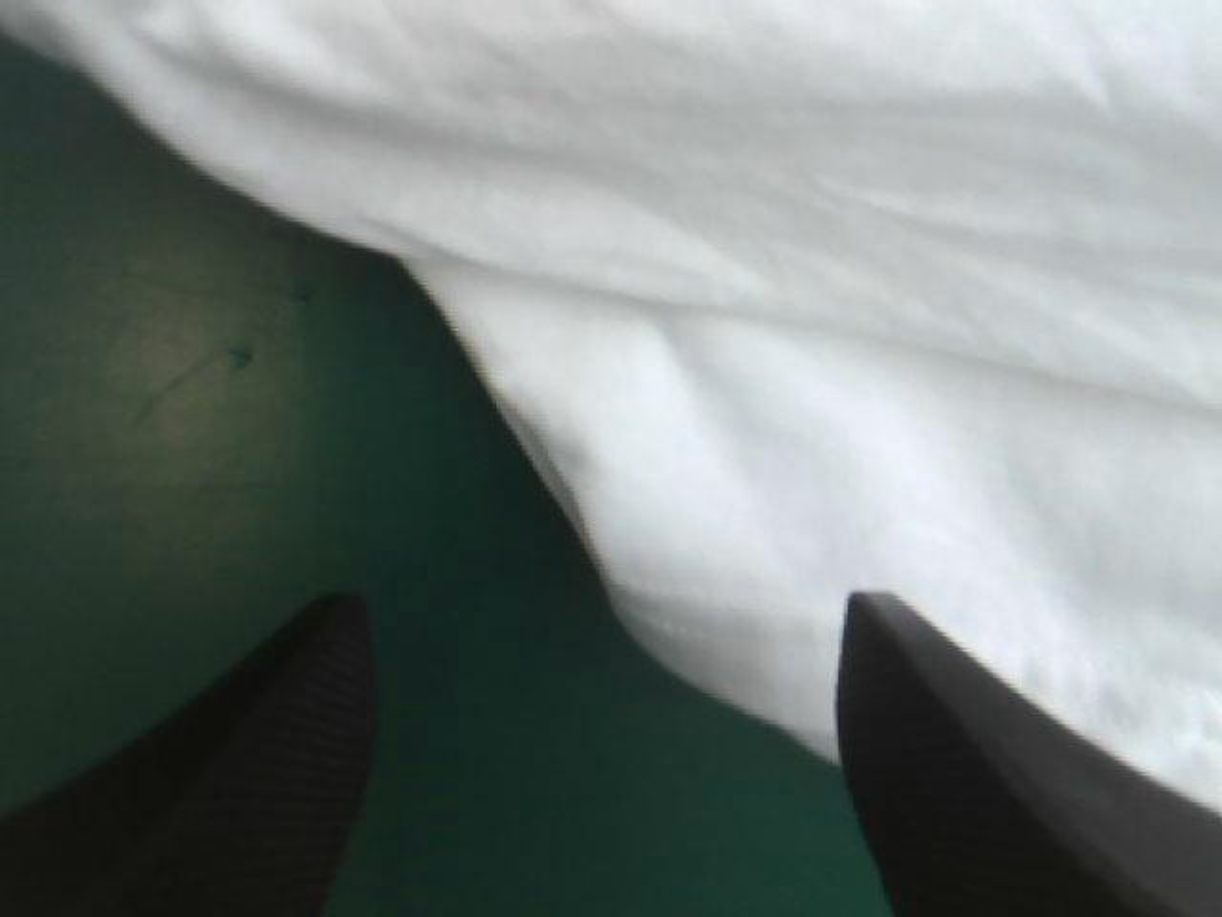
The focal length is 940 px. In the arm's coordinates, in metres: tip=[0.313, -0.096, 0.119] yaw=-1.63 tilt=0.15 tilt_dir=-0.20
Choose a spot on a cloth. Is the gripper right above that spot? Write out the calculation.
Cloth: at (829, 295)
Going straight down, the gripper lands at: (609, 576)
Error right in the picture ≈ 0.030 m
Error up in the picture ≈ 0.044 m
Picture right, in the arm's axes = (cos(yaw), sin(yaw)) = (cos(-1.63), sin(-1.63)) = (-0.059, -0.998)
Picture up, in the arm's axes = (-sin(yaw), cos(yaw)) = (0.998, -0.059)
Move = error right × picture right + error up × picture up = 0.030 × (-0.059, -0.998) + 0.044 × (0.998, -0.059) = (0.042, -0.033) m
Target = tip + move = (0.313, -0.096) + (0.042, -0.033) = (0.355, -0.129) m
Distance to move = √(0.042² + (-0.033)²) = 0.053 m
Lined up (within 0.02 m)? 0.053 ≥ 0.02, so no
